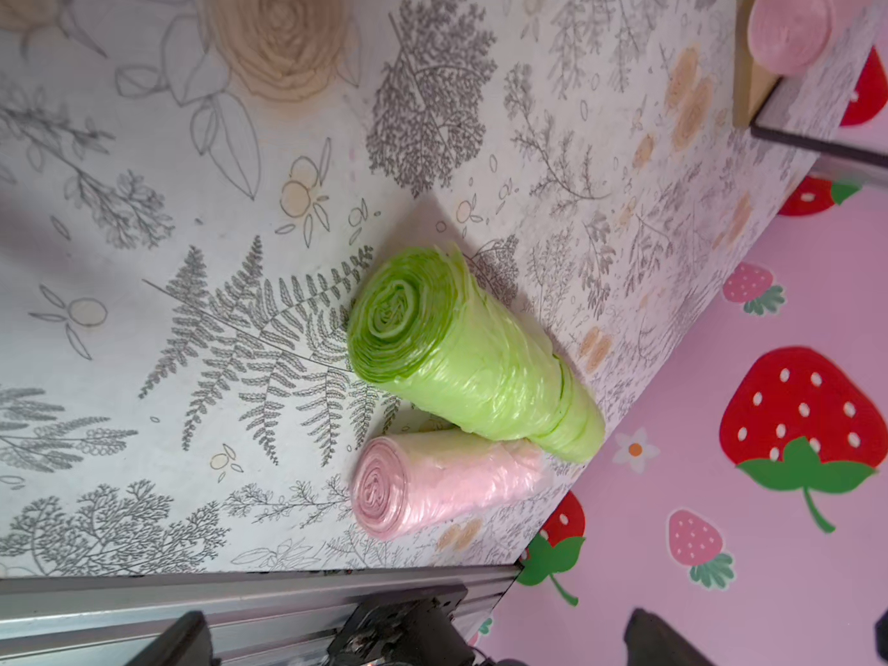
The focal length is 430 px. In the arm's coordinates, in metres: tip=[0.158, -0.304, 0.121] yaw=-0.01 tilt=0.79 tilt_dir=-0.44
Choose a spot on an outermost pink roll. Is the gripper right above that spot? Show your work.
Outermost pink roll: pixel (431, 476)
Spot straight below the gripper: (220, 367)
Offset right in the picture ≈ 0.066 m
Offset up in the picture ≈ -0.085 m
Picture right, in the arm's axes = (cos(yaw), sin(yaw)) = (cos(-0.01), sin(-0.01)) = (1.000, -0.010)
Picture up, in the arm's axes = (-sin(yaw), cos(yaw)) = (0.010, 1.000)
Move = offset right × picture right + offset up × picture up = 0.066 × (1.000, -0.010) + (-0.085) × (0.010, 1.000) = (0.065, -0.086) m
Goal = tip + move = (0.158, -0.304) + (0.065, -0.086) = (0.223, -0.390) m
Distance to move = √(0.065² + (-0.086)²) = 0.108 m
Lined up (within 0.02 m)? 0.108 ≥ 0.02, so no
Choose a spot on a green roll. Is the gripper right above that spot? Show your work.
Green roll: pixel (439, 346)
Spot straight below the gripper: (220, 367)
Offset right in the picture ≈ 0.061 m
Offset up in the picture ≈ 0.005 m
Picture right, in the arm's axes = (cos(yaw), sin(yaw)) = (cos(-0.01), sin(-0.01)) = (1.000, -0.010)
Picture up, in the arm's axes = (-sin(yaw), cos(yaw)) = (0.010, 1.000)
Move = offset right × picture right + offset up × picture up = 0.061 × (1.000, -0.010) + 0.005 × (0.010, 1.000) = (0.061, 0.004) m
Goal = tip + move = (0.158, -0.304) + (0.061, 0.004) = (0.219, -0.300) m
Distance to move = √(0.061² + 0.004²) = 0.061 m
Lined up (within 0.02 m)? 0.061 ≥ 0.02, so no
